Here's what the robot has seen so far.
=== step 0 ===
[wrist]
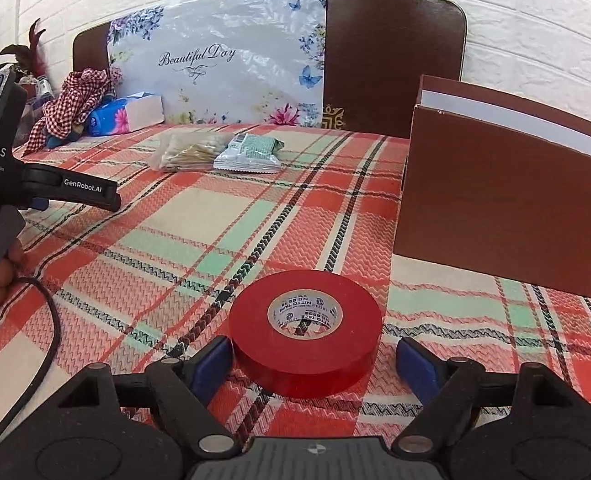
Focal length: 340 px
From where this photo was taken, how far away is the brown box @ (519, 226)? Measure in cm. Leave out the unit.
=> 18.0
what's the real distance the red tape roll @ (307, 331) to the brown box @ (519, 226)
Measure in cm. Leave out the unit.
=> 15.1
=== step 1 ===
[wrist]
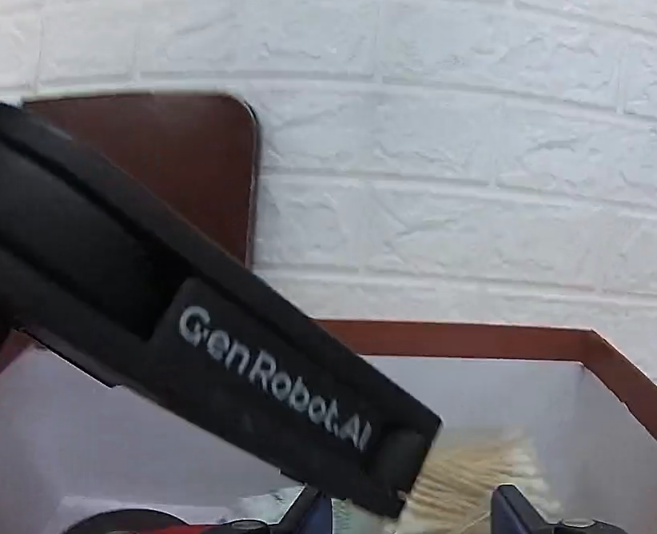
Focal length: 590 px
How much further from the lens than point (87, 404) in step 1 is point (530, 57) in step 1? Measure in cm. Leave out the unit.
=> 14.7
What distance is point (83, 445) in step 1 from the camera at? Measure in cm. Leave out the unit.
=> 29.3
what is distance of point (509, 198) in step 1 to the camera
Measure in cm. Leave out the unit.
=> 45.4
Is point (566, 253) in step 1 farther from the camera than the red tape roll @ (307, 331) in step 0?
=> Yes.
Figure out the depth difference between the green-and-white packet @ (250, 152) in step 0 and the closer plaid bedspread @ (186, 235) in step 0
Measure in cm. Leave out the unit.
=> 10.2
